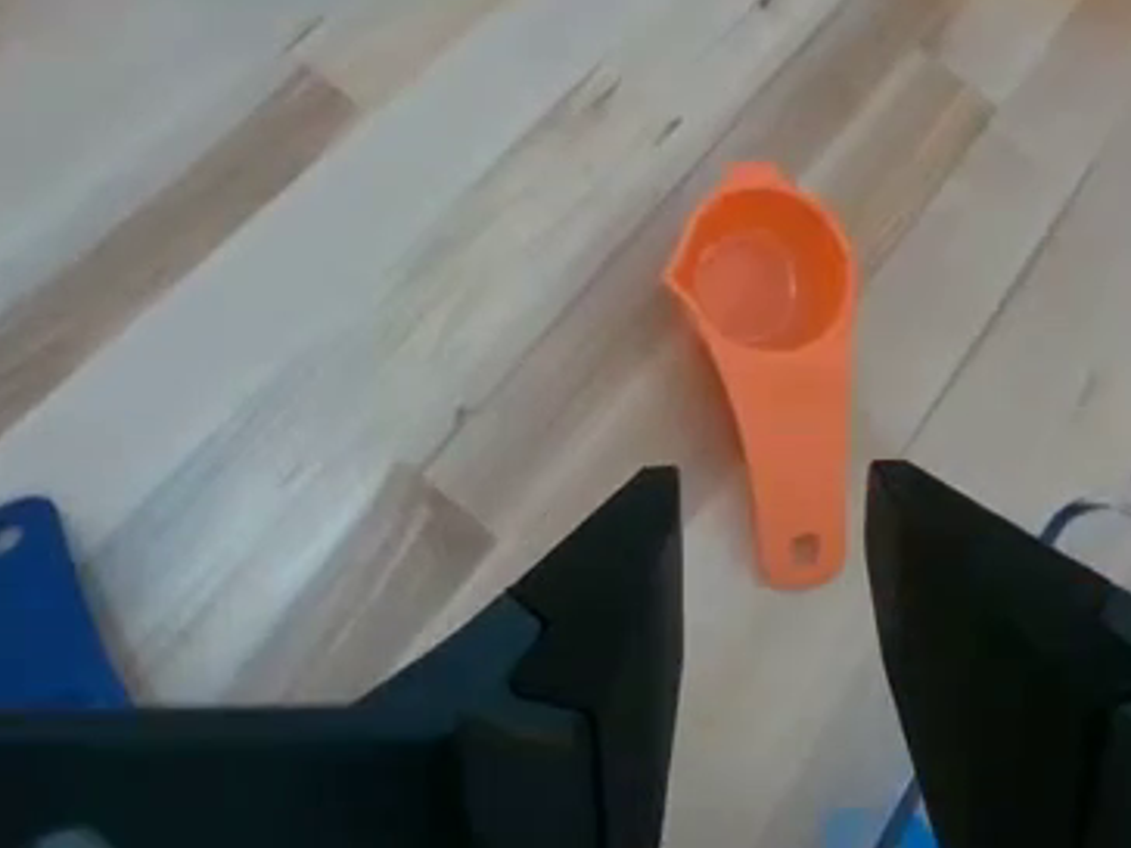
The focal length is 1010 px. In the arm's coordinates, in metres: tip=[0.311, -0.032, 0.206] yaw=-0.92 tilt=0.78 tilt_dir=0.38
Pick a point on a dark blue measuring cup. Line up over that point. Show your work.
Dark blue measuring cup: at (7, 610)
Where the gripper would land: (539, 663)
Offset right in the image: about -0.142 m
Offset up in the image: about 0.010 m
Image right, in the arm's axes = (cos(yaw), sin(yaw)) = (cos(-0.92), sin(-0.92)) = (0.606, -0.796)
Image up, in the arm's axes = (-sin(yaw), cos(yaw)) = (0.796, 0.606)
Move = offset right * image right + offset up * image up = -0.142 * (0.606, -0.796) + 0.010 * (0.796, 0.606) = (-0.078, 0.119) m
Target = tip + move = (0.311, -0.032) + (-0.078, 0.119) = (0.233, 0.087) m
Length of the move = sqrt((-0.078)^2 + 0.119^2) = 0.142 m
Lined up already (within 0.02 m)? 0.142 >= 0.02, so no
